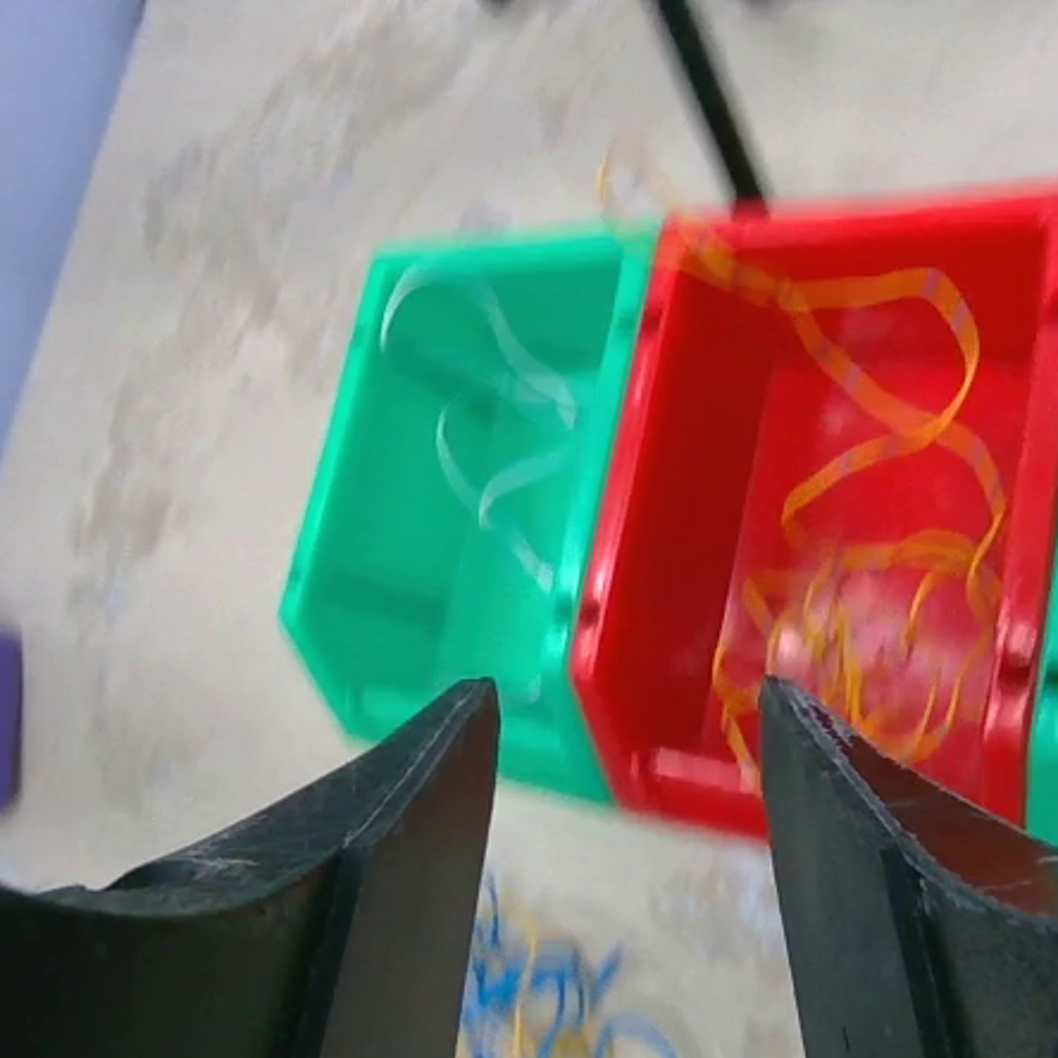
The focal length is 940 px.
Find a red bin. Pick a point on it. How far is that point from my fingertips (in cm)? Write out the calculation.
Where the fingertips would meet: at (622, 699), depth ~ 14.9 cm
Red bin: at (737, 411), depth ~ 31.9 cm
Forward = object depth - fingertip depth = 31.9 - 14.9 = 17.0 cm
Right of the fingertips ~ 3.7 cm
Down from the fingertips ~ -7.8 cm
Distance = sqrt(forward**2 + right**2 + down**2) = sqrt(17.0**2 + 3.7**2 + (-7.8)**2) = 19.1 cm
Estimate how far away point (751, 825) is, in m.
0.273
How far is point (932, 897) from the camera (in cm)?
6.4
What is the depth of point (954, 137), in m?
0.333
